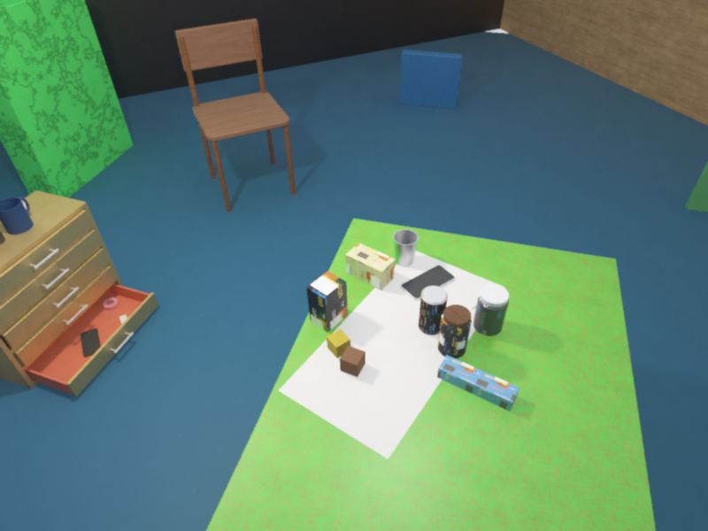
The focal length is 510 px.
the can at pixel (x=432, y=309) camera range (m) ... 1.26
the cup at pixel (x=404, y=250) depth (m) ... 1.48
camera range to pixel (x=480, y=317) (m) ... 1.29
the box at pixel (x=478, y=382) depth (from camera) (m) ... 1.18
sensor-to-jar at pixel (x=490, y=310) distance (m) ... 1.26
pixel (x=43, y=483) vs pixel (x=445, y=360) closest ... pixel (x=445, y=360)
